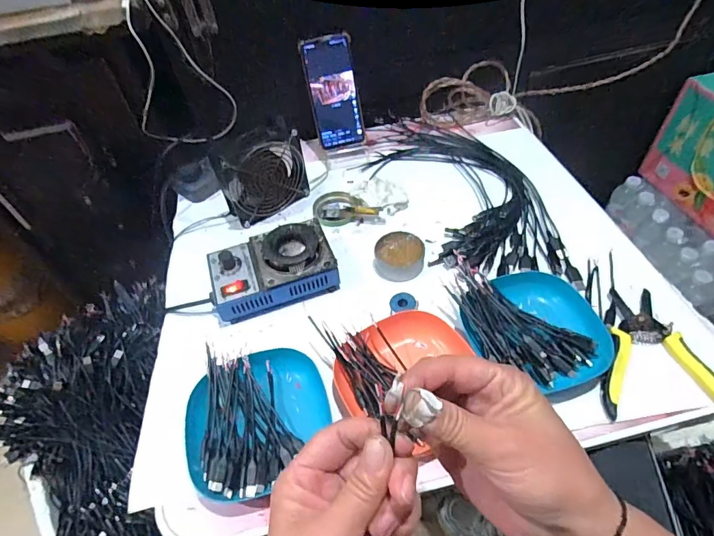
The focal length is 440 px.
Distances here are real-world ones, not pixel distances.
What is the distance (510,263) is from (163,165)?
20.60 inches

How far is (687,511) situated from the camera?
570mm

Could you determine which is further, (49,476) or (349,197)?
(49,476)

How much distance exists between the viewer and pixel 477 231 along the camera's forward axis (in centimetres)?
58.4

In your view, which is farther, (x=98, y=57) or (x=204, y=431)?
(x=98, y=57)

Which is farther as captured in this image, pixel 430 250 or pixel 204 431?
pixel 430 250

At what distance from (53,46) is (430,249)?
56.3 centimetres

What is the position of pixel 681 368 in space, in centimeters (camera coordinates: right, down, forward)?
(32.9, 10.2, 44.3)

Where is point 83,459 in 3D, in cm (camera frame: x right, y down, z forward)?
(-43.8, 30.6, 70.1)

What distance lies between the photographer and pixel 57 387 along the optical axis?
0.71 meters

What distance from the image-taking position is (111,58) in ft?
2.02

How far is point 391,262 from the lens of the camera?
1.822ft

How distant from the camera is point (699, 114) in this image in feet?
2.78

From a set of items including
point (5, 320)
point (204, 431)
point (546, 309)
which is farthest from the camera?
point (5, 320)

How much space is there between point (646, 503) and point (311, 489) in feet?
1.19

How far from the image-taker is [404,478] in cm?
22.4

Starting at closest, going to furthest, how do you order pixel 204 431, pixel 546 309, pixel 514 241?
pixel 204 431 → pixel 546 309 → pixel 514 241

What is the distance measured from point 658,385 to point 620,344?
5.1 centimetres

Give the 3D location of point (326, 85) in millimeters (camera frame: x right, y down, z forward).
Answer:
(-47, -280, 670)

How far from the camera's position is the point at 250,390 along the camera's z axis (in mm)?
452

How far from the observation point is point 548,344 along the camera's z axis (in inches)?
18.36

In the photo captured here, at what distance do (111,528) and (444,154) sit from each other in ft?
2.43

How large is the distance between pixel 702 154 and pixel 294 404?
3.037 ft
